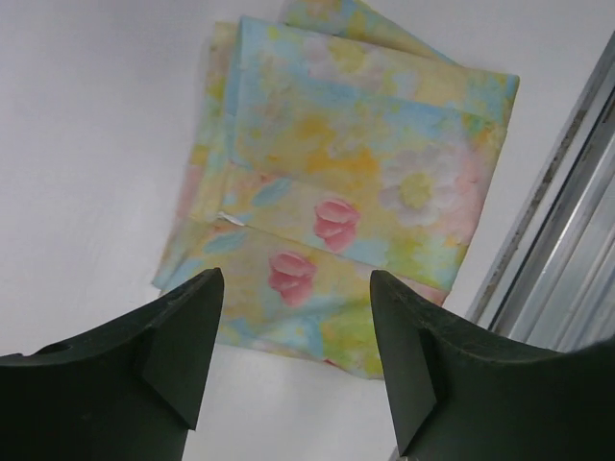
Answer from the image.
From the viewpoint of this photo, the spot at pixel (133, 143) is 24 centimeters away.
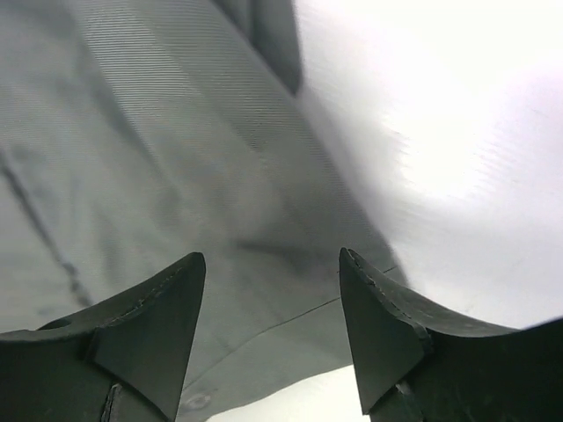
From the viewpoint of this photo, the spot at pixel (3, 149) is 18 centimeters away.
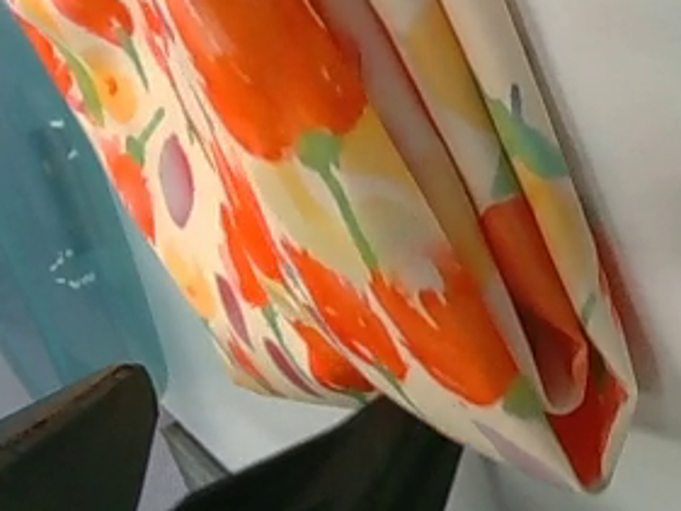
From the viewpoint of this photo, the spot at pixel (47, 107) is 62 centimeters away.
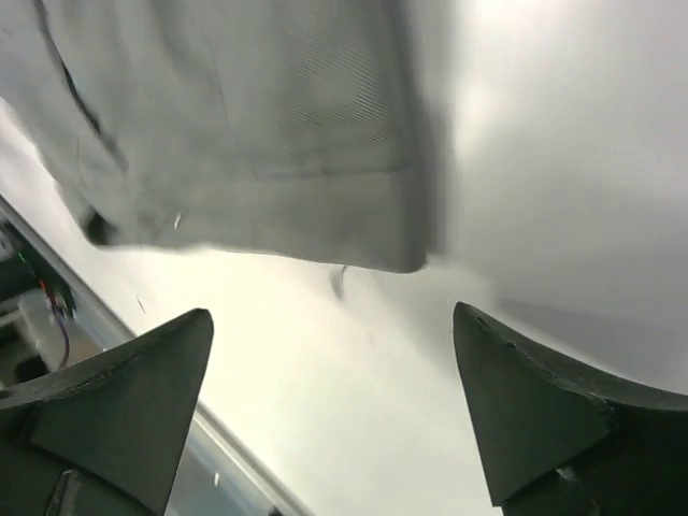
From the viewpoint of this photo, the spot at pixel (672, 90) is 11 centimeters away.
